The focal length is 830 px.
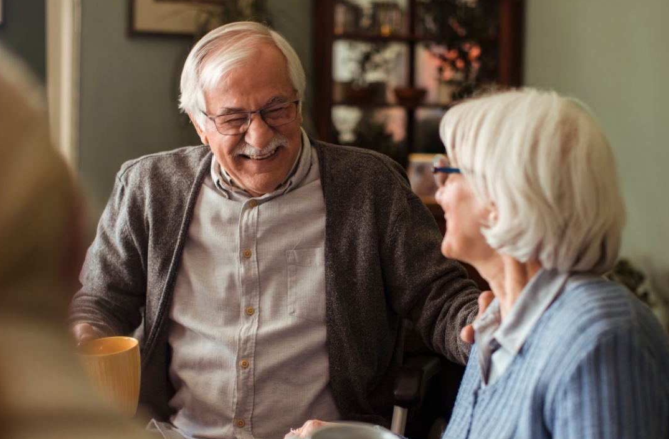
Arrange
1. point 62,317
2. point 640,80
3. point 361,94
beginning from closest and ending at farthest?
point 62,317, point 640,80, point 361,94

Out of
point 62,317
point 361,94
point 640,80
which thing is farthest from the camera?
point 361,94

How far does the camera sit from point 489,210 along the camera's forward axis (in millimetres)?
1159

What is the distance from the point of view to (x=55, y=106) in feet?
12.7

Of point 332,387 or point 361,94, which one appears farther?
point 361,94

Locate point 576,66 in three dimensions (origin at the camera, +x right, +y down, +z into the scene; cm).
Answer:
(108, -68, 378)

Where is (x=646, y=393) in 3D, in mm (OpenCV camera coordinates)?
(355, 198, 950)

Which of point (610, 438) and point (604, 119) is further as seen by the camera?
point (604, 119)

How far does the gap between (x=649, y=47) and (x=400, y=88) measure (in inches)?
46.6

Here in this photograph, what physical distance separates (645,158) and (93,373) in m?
2.75

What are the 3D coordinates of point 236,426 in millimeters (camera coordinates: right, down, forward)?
(-205, 431, 1726)

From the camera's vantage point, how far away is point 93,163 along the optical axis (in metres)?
3.84

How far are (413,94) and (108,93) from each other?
145cm

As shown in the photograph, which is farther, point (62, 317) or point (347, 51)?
point (347, 51)

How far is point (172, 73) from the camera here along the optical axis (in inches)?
155

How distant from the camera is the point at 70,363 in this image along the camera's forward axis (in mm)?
603

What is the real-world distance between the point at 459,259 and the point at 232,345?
0.69 m

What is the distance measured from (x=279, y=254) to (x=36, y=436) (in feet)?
4.12

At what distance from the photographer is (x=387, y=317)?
1841 millimetres

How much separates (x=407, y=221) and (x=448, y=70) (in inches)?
94.4

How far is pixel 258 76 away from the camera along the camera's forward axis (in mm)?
1783

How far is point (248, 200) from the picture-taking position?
184 centimetres

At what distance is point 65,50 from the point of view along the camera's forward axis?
12.5ft
